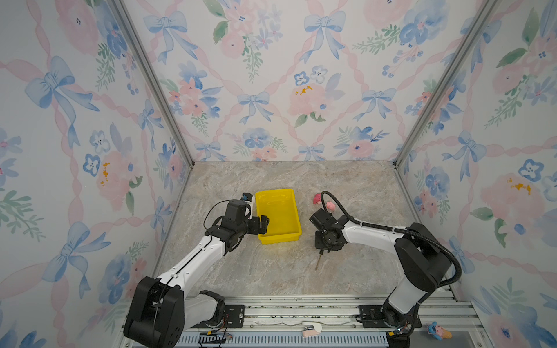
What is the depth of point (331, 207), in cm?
101.7
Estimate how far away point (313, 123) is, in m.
1.07
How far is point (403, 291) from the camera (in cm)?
57.8
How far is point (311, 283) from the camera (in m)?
0.83
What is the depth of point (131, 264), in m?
0.78
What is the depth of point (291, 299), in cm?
81.3
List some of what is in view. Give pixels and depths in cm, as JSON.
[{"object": "white pink clip", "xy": [311, 329], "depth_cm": 71.9}]
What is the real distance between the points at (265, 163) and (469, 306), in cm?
106.1
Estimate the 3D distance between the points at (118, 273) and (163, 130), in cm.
62.7
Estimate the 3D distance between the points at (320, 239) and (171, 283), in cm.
54.5
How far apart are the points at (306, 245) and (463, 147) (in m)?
0.71
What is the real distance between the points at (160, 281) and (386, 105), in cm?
107.2
